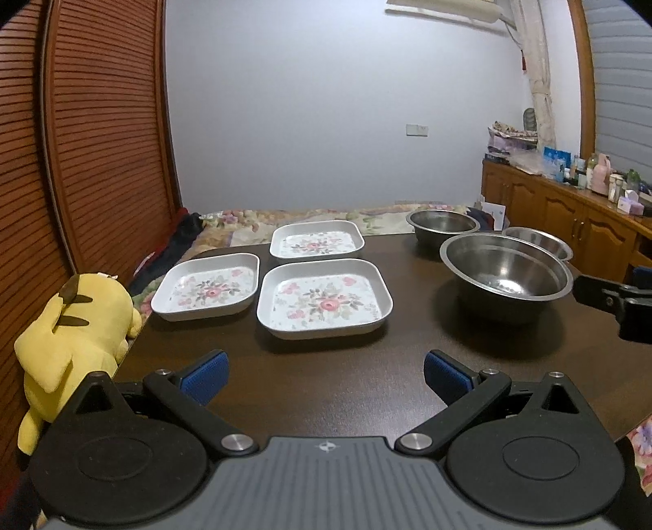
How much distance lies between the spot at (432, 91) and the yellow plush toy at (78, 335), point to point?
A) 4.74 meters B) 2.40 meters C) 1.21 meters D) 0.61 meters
B)
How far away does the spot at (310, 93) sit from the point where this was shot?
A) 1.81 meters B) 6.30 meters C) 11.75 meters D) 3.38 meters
A)
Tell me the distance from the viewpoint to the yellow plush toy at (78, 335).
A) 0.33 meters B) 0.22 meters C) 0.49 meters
C)
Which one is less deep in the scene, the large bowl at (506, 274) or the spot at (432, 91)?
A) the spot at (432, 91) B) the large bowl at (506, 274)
B)
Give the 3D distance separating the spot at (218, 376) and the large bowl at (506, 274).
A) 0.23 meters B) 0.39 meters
B)
